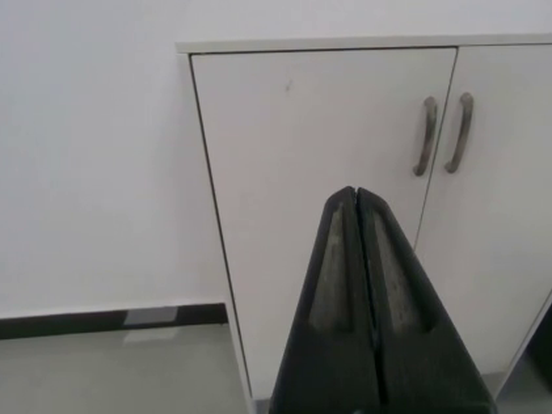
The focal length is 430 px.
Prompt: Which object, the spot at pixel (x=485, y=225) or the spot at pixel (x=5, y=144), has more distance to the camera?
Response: the spot at pixel (x=5, y=144)

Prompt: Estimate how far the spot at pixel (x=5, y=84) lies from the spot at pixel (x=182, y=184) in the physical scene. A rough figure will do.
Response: approx. 290 millimeters

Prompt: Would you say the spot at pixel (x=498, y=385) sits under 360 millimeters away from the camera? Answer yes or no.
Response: no

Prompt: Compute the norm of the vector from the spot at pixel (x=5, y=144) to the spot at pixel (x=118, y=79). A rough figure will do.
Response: approx. 219 millimeters

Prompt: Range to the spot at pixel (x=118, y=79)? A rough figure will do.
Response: approx. 667 millimeters

